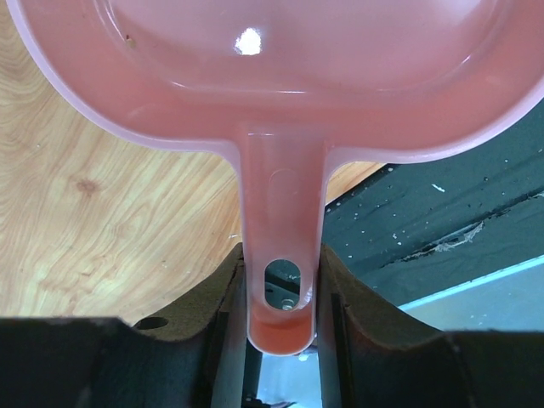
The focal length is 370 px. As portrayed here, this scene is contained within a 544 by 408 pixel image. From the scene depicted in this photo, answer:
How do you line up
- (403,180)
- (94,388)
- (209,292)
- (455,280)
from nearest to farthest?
(94,388)
(209,292)
(403,180)
(455,280)

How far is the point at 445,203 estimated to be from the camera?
7.55 inches

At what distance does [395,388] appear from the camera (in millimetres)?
47

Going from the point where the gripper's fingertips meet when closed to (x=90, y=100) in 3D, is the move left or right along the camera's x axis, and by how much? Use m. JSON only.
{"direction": "left", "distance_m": 0.056}

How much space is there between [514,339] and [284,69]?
105 mm

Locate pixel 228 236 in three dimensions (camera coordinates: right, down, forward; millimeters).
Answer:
(-29, 22, 249)

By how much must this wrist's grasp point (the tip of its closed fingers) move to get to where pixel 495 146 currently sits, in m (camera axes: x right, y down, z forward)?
(0.095, -0.045, 0.011)

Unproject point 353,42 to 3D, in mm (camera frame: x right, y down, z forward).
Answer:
(25, -50, 113)

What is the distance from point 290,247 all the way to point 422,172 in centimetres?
9.4

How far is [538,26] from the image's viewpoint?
88 millimetres

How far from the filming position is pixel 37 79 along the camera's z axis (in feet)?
0.550

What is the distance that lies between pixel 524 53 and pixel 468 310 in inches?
9.50

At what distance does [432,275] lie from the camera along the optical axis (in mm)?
243

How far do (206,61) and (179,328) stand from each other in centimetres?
8.7

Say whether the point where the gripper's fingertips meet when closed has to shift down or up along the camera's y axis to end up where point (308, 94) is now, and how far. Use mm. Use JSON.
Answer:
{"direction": "up", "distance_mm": 55}

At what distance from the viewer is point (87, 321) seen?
35 millimetres

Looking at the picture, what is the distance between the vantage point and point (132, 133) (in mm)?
107

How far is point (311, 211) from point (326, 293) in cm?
2.7

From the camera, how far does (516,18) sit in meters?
0.094

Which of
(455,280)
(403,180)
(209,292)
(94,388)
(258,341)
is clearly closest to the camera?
(94,388)

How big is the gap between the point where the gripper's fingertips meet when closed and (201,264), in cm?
15.0

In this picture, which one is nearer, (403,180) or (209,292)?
(209,292)

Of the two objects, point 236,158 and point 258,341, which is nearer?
point 236,158

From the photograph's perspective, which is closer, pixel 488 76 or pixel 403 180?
pixel 488 76

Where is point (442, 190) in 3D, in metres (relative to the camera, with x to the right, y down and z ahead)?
(0.088, -0.007, 0.185)

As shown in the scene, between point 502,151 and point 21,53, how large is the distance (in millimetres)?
213

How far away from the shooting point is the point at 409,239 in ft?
0.718
